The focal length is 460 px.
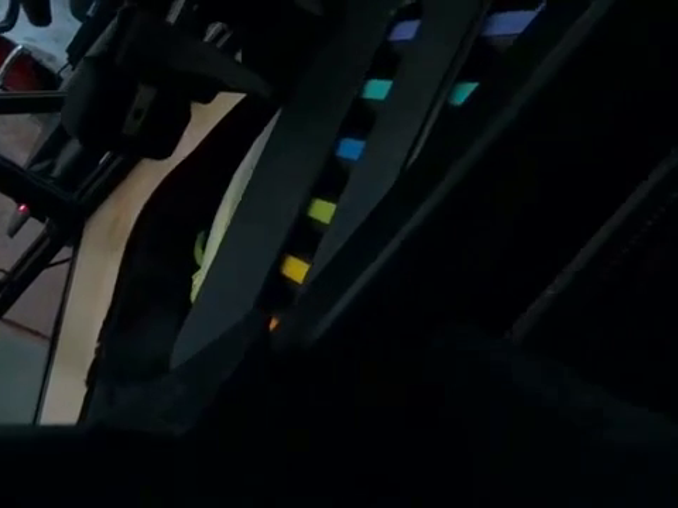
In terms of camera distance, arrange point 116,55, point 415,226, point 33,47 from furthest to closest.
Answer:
point 33,47
point 116,55
point 415,226

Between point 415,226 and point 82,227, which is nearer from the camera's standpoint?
point 415,226

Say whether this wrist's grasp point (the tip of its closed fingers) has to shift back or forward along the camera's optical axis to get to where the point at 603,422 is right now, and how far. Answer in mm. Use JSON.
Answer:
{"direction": "back", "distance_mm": 49}

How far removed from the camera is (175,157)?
47.1cm

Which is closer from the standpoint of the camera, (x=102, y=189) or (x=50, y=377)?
(x=50, y=377)

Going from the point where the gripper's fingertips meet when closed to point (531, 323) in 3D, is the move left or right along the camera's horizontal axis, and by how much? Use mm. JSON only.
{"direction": "right", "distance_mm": 45}

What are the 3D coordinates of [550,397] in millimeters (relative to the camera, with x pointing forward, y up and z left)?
(68, -21, -31)

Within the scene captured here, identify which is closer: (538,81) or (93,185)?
(538,81)

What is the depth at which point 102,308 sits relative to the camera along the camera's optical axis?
407 millimetres

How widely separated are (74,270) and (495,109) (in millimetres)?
542

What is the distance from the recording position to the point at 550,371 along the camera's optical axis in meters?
0.07

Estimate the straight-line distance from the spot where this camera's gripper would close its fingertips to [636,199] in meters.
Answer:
0.08

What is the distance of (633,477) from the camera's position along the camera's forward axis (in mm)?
51

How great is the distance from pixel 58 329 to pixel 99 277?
7.6cm

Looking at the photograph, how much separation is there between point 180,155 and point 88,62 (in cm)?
24.4

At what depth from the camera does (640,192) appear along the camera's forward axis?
12.2cm

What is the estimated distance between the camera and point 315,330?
0.334 ft

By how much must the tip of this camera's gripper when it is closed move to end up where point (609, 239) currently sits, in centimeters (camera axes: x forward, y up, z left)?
(1.3, 2.3, -6.5)

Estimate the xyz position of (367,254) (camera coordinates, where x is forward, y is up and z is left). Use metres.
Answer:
(0.108, 0.000, -0.007)

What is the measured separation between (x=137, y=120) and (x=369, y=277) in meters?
0.20

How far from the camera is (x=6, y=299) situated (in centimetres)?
67.3

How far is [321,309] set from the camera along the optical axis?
0.11m

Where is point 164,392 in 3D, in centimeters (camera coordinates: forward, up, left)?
(6.5, -2.0, 2.5)

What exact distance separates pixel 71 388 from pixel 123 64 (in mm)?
283

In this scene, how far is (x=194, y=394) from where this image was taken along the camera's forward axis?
2.57 inches

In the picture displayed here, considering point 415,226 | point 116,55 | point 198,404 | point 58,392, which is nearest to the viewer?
point 198,404

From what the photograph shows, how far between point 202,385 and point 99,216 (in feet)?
1.89
